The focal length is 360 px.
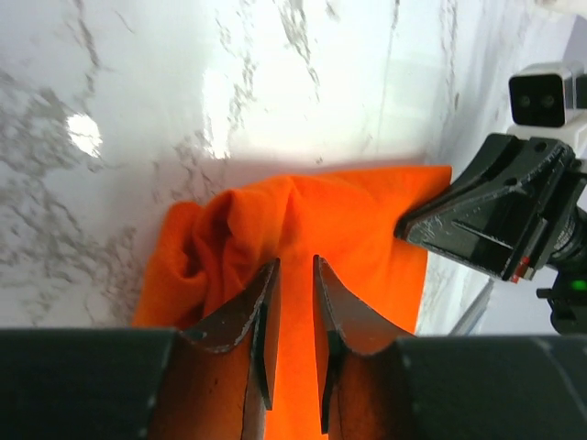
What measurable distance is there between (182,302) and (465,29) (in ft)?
0.83

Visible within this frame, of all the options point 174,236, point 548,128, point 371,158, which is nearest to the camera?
point 174,236

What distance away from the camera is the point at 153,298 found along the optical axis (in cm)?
11.7

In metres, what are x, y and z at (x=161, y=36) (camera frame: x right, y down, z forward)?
(-0.038, -0.052, 0.099)

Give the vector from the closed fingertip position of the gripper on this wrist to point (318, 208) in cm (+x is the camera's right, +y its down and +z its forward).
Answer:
(1.1, -2.4, 1.4)

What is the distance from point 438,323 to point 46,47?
0.51 meters

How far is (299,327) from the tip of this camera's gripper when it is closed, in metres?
0.04

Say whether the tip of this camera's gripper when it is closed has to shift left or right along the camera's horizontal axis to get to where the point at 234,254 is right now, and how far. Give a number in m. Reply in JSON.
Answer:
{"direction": "left", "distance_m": 0.021}

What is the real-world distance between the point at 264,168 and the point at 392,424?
0.12m

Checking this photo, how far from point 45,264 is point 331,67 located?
12.9 centimetres

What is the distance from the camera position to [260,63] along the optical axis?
12.7 cm

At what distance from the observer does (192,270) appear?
4.87 inches

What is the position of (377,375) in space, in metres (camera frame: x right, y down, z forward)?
(0.009, 0.017, 0.040)

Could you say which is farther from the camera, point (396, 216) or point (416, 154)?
point (416, 154)

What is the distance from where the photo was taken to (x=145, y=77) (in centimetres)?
10.0

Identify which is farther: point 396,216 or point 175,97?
point 396,216

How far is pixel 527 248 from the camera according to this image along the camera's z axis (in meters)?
0.24

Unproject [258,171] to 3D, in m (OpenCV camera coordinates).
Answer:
(-0.016, -0.020, 0.144)

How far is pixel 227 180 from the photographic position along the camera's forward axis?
0.439 ft

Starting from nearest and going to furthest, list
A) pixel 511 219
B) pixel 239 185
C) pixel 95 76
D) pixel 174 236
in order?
pixel 95 76 → pixel 174 236 → pixel 239 185 → pixel 511 219

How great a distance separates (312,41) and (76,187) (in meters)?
0.10

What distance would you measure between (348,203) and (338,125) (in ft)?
0.12

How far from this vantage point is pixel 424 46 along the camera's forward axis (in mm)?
210

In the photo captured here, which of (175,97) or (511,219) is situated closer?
(175,97)

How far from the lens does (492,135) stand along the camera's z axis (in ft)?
0.91

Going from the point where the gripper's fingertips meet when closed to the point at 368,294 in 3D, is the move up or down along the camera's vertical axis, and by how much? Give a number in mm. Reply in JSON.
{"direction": "down", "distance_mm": 28}

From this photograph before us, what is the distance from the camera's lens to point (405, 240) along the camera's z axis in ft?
0.74
